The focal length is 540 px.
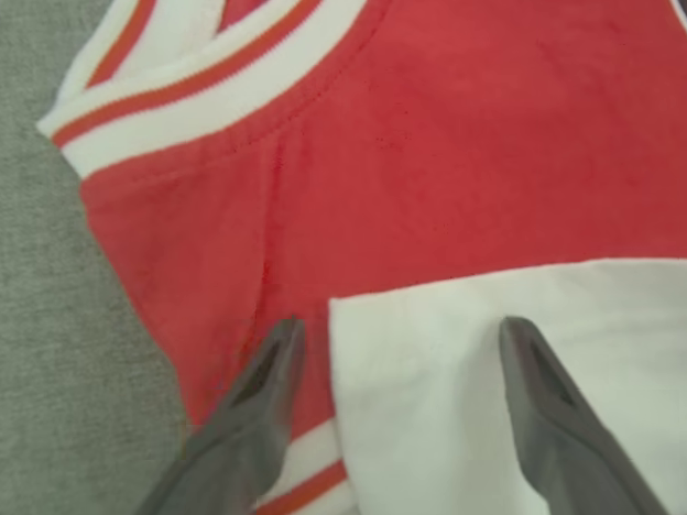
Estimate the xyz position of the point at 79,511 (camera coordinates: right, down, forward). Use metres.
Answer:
(-0.046, 0.044, 0.095)

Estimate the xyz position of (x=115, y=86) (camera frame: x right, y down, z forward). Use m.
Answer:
(-0.047, -0.035, 0.116)

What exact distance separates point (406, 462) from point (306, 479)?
0.019 meters

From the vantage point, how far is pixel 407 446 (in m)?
0.102

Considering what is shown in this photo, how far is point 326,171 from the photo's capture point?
0.118 m

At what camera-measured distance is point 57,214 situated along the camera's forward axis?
110mm

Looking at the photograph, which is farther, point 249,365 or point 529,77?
point 529,77

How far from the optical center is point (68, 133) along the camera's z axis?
112 millimetres

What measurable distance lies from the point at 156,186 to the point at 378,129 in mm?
48

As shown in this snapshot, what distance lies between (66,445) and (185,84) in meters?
0.074

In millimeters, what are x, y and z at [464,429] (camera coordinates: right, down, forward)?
(24, 34, 103)

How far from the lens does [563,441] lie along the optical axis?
0.072 metres

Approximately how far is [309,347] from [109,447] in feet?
0.129

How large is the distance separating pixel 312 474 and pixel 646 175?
0.332ft

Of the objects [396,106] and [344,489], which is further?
[396,106]

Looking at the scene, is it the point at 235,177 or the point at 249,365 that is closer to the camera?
the point at 249,365

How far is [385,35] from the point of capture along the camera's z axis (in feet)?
0.417

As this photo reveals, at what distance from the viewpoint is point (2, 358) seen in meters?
0.102

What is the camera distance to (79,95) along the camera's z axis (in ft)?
0.382

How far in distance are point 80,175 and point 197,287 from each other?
3.3 centimetres

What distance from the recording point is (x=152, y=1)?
0.406 ft
